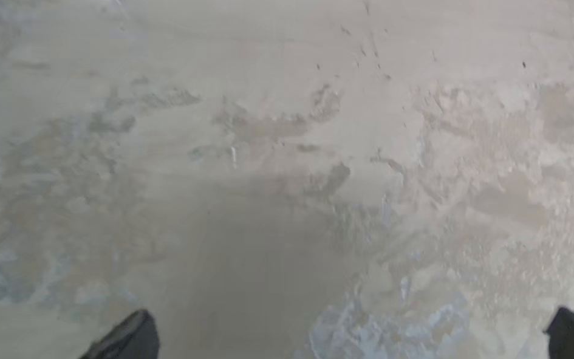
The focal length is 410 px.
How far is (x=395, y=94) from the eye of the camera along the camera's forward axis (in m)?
0.220

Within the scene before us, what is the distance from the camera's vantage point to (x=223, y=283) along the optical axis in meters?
0.194

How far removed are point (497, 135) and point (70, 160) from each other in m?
0.219

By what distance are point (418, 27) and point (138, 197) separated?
0.180 meters

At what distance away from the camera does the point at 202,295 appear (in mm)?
193

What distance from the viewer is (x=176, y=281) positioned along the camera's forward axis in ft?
0.647

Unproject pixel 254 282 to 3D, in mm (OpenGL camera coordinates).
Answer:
(-12, -40, -192)

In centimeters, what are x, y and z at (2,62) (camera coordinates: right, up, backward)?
(-16.3, 6.7, -26.5)

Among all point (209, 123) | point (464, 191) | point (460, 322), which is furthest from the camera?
point (209, 123)

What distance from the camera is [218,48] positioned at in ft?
0.817

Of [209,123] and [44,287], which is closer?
[44,287]

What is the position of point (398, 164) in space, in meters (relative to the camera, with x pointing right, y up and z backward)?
(0.057, 0.007, -0.203)

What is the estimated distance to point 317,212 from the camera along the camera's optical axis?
200 mm

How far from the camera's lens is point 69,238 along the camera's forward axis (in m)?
0.212

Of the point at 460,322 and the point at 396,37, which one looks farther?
the point at 396,37

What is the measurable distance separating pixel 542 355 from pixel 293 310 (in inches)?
4.04

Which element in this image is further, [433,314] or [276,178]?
[276,178]

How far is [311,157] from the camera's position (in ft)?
0.695

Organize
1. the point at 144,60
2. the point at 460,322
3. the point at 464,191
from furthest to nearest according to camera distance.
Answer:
the point at 144,60 > the point at 464,191 > the point at 460,322

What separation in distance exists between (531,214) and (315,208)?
0.340ft

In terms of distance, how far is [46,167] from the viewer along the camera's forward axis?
230mm

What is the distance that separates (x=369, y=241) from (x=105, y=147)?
0.461ft

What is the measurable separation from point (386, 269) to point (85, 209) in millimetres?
142
